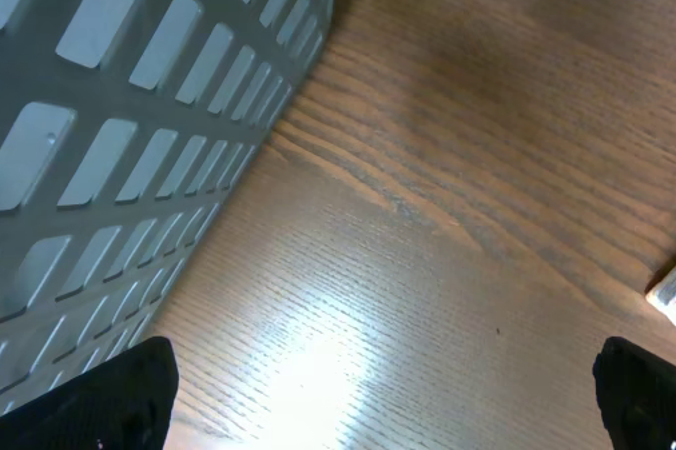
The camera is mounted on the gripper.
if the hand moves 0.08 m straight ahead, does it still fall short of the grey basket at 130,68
no
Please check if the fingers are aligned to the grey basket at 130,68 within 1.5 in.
no
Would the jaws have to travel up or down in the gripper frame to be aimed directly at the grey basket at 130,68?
up
